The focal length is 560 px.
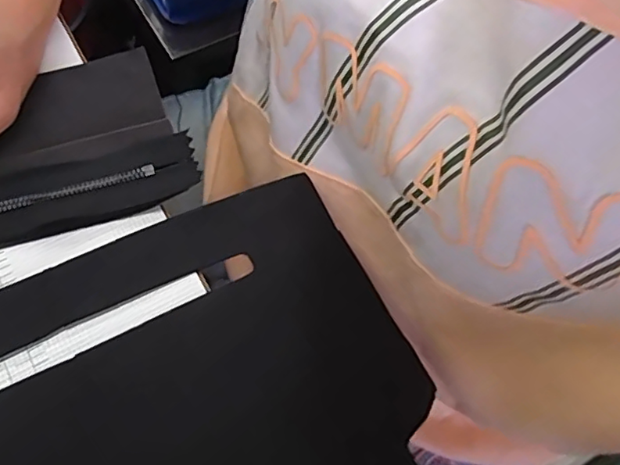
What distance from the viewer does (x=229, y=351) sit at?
9.57 inches

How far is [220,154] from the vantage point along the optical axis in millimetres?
408

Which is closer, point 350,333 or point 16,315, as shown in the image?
point 16,315

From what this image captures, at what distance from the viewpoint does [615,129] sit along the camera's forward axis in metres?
0.160

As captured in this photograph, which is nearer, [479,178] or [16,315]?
[479,178]

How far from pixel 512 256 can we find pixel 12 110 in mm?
198

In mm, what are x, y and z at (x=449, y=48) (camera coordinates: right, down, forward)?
(44, -60, 189)

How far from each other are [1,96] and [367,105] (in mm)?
148

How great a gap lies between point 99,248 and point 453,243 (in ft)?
0.435

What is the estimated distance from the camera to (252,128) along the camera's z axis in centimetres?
31.5

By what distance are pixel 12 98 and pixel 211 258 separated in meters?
0.109

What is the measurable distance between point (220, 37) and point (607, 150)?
0.476 metres

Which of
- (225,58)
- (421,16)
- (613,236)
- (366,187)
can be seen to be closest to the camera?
(613,236)

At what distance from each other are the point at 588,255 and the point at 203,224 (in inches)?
5.32

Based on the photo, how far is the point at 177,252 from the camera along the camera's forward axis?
22.8 centimetres

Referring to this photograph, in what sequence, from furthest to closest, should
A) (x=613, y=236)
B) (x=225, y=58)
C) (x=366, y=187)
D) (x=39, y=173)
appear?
1. (x=225, y=58)
2. (x=366, y=187)
3. (x=39, y=173)
4. (x=613, y=236)

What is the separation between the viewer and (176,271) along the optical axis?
0.225 metres

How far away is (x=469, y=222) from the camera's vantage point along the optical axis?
0.191 metres

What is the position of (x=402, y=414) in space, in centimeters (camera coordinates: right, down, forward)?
(3.5, 7.4, 25.0)

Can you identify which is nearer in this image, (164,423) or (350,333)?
(164,423)

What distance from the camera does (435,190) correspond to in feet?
0.649

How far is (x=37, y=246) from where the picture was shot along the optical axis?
216mm

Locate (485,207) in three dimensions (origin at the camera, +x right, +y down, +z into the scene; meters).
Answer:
(0.051, -0.008, 0.183)
